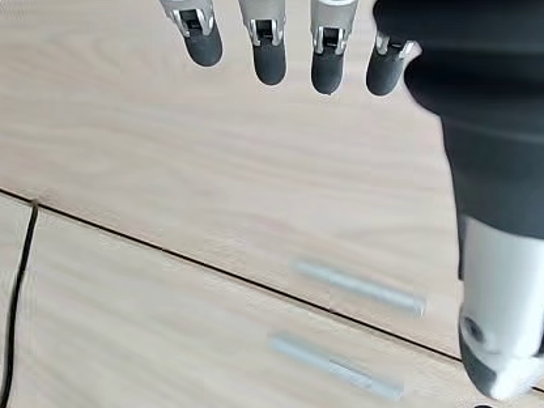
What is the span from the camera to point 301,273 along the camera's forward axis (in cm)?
39.0

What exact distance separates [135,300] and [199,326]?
9.0cm

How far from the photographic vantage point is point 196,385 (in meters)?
0.43

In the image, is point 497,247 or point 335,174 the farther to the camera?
point 335,174

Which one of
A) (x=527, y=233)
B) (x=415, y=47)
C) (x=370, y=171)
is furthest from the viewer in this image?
(x=370, y=171)

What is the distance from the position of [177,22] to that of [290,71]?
0.27m

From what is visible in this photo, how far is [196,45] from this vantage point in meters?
0.17

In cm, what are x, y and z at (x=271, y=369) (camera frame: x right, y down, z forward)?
(0.1, 15.6, 39.5)

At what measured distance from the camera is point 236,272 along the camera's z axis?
1.399 feet

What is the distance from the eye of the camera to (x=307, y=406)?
0.38 metres

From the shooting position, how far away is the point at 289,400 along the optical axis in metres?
0.38

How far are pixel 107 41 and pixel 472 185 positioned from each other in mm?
570

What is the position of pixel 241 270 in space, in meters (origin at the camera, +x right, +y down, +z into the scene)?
(-0.030, 0.067, 0.424)

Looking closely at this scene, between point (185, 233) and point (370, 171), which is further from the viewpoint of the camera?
point (185, 233)

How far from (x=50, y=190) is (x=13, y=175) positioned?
0.252ft

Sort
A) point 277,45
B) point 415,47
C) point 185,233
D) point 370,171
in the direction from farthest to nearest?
point 185,233, point 370,171, point 277,45, point 415,47

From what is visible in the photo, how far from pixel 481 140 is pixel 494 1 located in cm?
2.0

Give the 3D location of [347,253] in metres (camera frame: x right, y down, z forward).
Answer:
(0.069, 0.045, 0.370)

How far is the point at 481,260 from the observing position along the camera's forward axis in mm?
74

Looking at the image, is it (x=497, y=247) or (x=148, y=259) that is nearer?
(x=497, y=247)

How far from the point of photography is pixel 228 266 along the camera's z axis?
432 millimetres

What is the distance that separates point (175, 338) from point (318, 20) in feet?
1.26

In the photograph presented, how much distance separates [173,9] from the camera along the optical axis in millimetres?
147
